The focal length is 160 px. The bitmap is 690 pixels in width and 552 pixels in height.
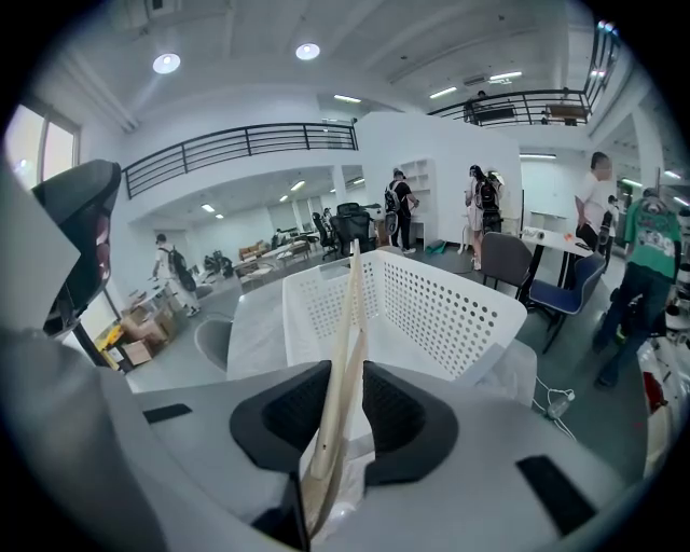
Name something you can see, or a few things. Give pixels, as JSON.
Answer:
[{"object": "basket", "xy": [453, 313]}, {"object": "hanger", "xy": [343, 345]}]

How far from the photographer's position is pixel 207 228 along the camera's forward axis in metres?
4.71

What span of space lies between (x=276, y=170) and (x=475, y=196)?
146.07 inches

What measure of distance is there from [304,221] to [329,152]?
113.40 inches

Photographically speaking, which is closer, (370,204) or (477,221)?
(477,221)

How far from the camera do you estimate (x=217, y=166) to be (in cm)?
236.9

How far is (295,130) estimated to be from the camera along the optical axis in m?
2.97

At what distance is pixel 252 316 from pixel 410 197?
3194 millimetres

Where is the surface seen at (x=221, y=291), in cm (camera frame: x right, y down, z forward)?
(-307.0, 30.7, 346.0)

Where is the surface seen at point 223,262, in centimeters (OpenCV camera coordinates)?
(-460.5, -63.4, 530.5)

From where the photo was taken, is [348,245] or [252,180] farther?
[252,180]

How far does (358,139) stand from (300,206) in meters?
3.17

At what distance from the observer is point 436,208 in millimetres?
3028

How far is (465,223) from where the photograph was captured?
8.879 feet

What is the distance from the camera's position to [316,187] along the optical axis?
5.12 meters

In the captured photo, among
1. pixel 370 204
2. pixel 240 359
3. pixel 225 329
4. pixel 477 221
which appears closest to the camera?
pixel 240 359

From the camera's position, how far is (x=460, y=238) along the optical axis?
9.545ft

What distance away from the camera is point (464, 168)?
7.382 ft
